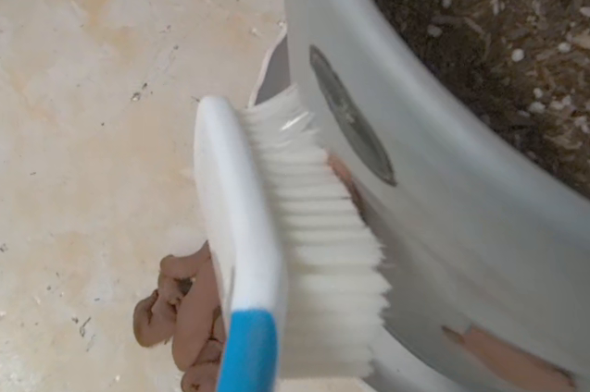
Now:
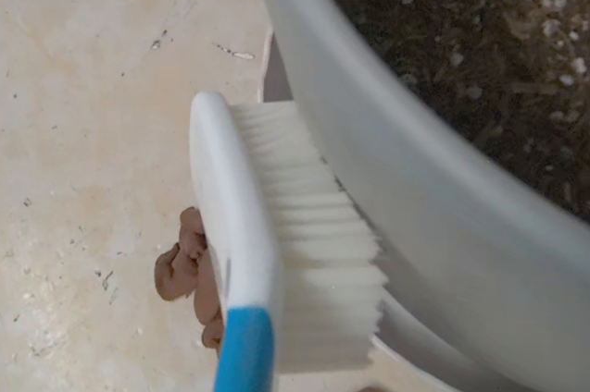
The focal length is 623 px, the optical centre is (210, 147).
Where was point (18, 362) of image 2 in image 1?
out of view
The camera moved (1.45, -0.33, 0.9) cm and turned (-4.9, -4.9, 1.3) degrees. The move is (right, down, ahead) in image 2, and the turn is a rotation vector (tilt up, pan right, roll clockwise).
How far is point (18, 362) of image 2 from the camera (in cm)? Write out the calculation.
Match in image 1: out of view, so can't triangulate
Estimated depth ~ 26.0 cm
